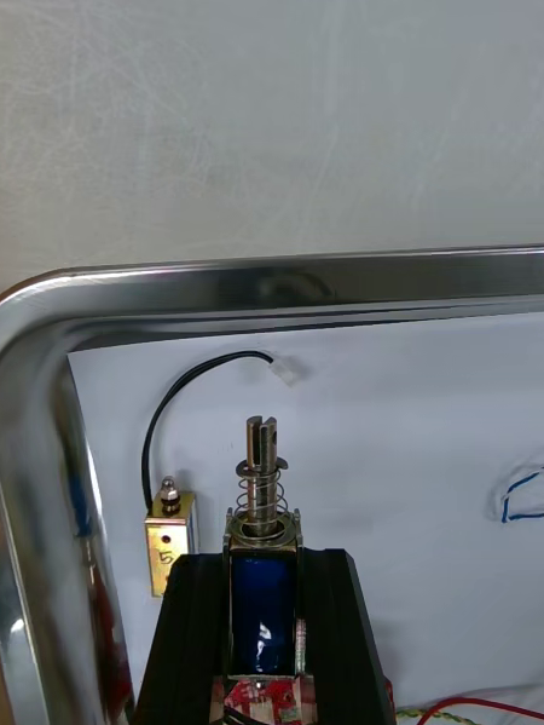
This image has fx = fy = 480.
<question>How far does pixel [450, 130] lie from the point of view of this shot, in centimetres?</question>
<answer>About 13.7 centimetres.</answer>
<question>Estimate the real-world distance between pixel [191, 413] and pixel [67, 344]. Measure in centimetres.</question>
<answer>It's about 4.3 centimetres.</answer>
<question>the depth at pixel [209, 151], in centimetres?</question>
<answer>13.3 centimetres or so.</answer>
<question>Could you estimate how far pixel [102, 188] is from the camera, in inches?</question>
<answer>5.3 inches, roughly.</answer>
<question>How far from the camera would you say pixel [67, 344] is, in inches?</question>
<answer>5.4 inches, roughly.</answer>
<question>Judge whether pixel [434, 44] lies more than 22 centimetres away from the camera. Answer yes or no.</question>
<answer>No</answer>
